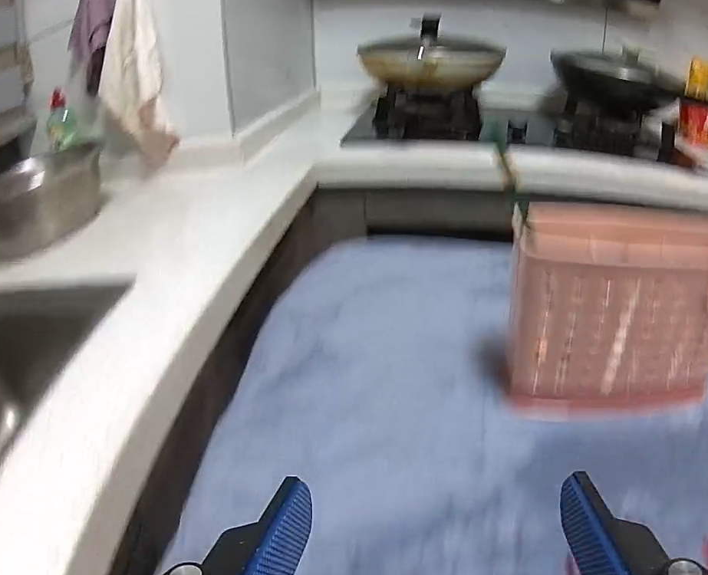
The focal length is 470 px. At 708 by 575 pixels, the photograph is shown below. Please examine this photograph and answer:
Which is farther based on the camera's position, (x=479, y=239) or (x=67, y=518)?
(x=479, y=239)

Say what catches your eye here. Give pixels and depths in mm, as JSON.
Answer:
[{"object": "pink basket", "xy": [616, 326], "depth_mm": 290}]

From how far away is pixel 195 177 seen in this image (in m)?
0.790

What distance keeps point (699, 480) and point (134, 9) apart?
0.971m

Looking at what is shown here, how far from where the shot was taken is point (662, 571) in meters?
0.059

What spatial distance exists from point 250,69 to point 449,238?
50.2cm

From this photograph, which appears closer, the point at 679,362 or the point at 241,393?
the point at 679,362

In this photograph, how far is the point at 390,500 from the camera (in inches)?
11.33

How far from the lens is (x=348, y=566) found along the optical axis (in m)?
0.249

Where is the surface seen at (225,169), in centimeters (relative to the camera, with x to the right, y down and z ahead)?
(-23.4, -21.4, 80.9)

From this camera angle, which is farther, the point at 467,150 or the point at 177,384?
the point at 467,150

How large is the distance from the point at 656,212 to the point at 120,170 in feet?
3.323

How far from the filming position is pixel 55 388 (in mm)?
344

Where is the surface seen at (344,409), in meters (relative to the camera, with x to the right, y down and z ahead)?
(-0.008, 0.096, 0.368)

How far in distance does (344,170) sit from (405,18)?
66.1cm

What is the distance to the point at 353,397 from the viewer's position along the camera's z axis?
0.378 m

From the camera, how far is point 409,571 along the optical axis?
0.241 m

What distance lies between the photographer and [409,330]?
45.0cm
